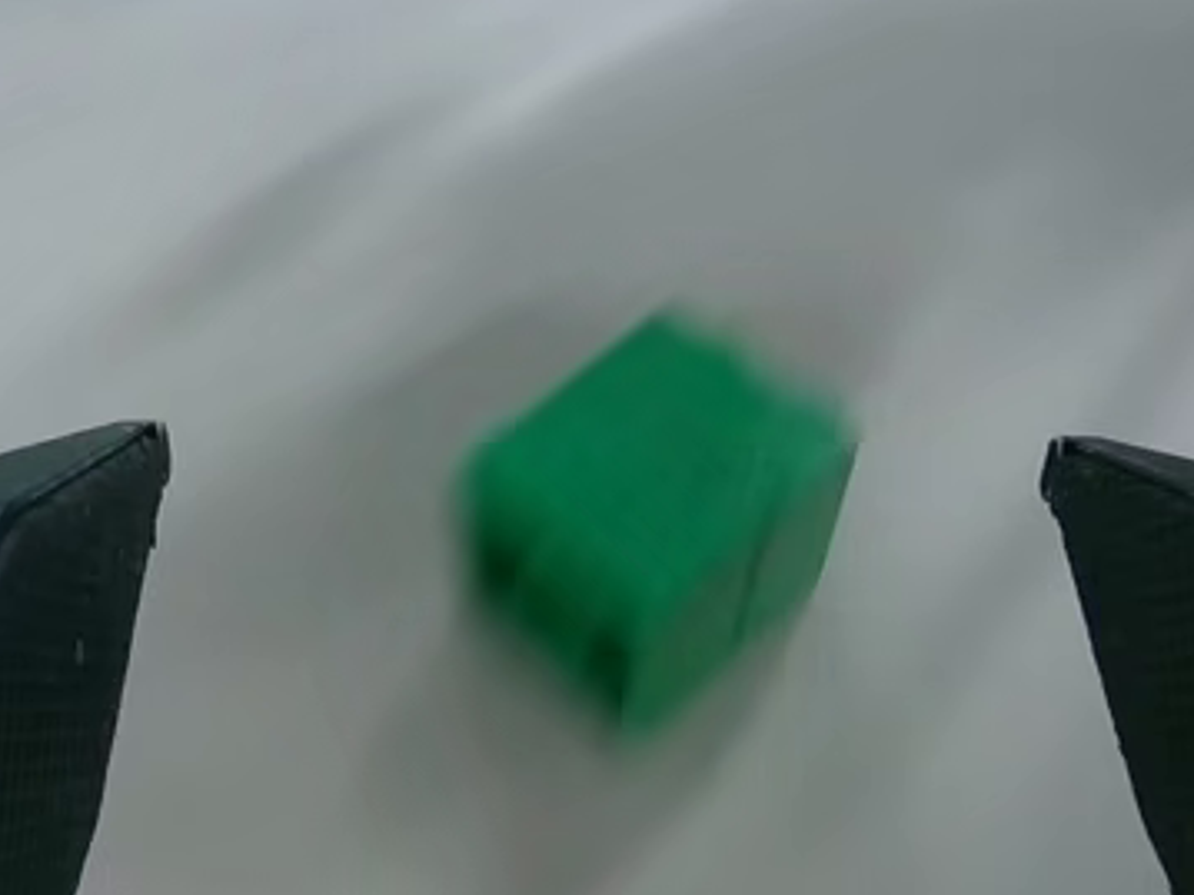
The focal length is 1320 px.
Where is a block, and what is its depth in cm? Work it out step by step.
Pixel: (650, 510)
Edge pixels: (526, 641), (789, 377)
Apparent span = sqrt((789 - 526)**2 + (641 - 377)**2) = 373 px
Physical span ~ 4.7 cm
Depth = focal length * physical span / apparent span = 1320 * 4.7 / 373 = 16.6 cm
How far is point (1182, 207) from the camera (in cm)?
23.8
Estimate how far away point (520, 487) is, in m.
0.159
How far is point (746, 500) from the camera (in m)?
0.156
